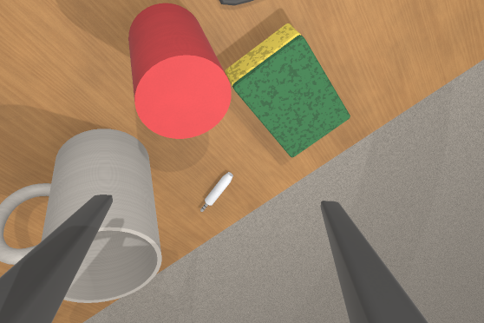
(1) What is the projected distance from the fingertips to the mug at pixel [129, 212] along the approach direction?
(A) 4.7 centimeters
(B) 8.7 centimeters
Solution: (B)
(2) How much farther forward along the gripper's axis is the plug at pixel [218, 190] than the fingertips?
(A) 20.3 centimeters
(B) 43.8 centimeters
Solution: (A)
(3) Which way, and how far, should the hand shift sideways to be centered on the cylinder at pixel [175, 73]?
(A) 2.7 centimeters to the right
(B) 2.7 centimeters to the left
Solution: (B)
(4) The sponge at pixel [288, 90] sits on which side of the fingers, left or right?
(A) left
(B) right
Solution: (B)
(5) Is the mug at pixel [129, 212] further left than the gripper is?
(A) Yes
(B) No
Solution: (A)
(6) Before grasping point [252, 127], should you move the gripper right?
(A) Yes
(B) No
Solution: (A)
